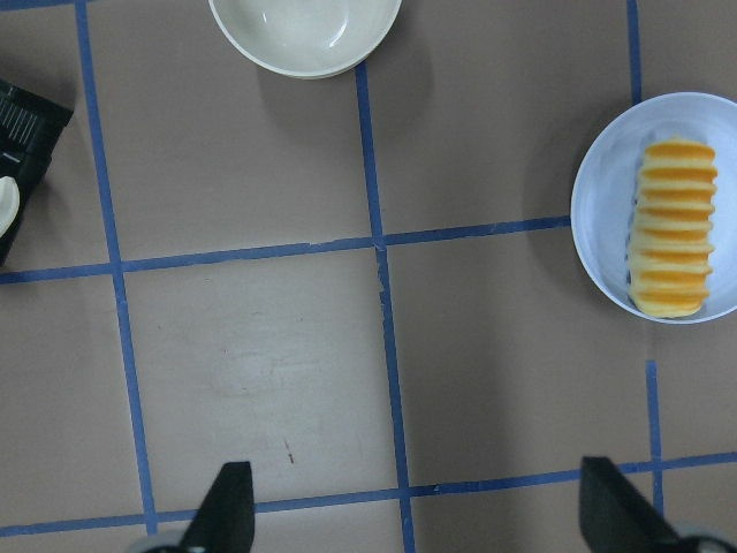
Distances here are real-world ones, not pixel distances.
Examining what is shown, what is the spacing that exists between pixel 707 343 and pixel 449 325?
9.66 inches

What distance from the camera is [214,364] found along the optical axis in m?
0.50

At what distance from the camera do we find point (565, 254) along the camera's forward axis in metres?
0.49

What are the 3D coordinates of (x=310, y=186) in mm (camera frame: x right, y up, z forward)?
(-55, 84, 483)

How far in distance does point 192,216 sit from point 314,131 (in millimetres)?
134

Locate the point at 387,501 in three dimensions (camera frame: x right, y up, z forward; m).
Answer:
(0.015, -0.212, 0.508)

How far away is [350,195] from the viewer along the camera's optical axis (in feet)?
1.59

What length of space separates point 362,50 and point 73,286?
0.33m

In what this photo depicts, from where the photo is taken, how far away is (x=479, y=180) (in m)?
0.48

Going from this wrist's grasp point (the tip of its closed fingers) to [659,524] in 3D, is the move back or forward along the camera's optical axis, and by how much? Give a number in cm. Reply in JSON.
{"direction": "back", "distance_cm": 4.9}

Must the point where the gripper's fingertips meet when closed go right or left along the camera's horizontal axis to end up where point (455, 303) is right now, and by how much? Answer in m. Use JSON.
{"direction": "right", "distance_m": 0.065}

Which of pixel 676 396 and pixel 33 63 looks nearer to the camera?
pixel 33 63

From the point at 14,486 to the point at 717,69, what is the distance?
29.87 inches

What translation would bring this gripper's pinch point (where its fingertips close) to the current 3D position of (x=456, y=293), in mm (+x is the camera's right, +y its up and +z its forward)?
(66, 44, 333)

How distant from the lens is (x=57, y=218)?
483 mm

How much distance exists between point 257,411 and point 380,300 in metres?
0.16

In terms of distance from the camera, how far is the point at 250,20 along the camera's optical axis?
44.7 cm

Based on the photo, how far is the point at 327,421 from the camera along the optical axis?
50.1 cm

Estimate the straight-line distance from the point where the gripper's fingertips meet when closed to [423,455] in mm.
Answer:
363

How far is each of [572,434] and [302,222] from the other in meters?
0.32

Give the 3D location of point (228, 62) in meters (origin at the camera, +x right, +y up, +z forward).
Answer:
(-0.127, 0.191, 0.473)

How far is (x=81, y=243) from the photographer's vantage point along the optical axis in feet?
1.59

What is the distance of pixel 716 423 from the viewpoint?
50.7 centimetres
